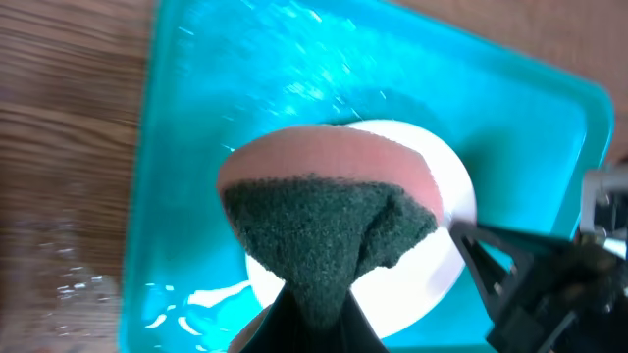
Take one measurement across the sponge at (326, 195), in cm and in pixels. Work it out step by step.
Physical span: about 4.2 cm
Endpoints: (276, 133), (383, 265)
Span in pixels = sqrt((383 - 276)^2 + (265 - 133)^2) = 170 px
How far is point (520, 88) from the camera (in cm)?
28.4
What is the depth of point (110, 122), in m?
0.199
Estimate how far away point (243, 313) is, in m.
0.257
